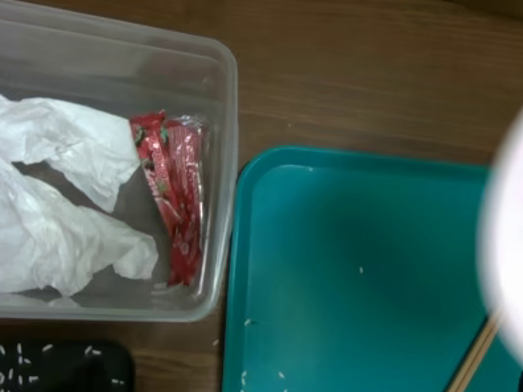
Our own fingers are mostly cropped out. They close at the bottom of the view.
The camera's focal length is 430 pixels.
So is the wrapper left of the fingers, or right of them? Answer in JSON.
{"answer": "left"}
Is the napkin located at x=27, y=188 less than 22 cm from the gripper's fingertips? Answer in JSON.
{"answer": false}
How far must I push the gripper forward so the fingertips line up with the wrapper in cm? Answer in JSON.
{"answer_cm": 24.5}
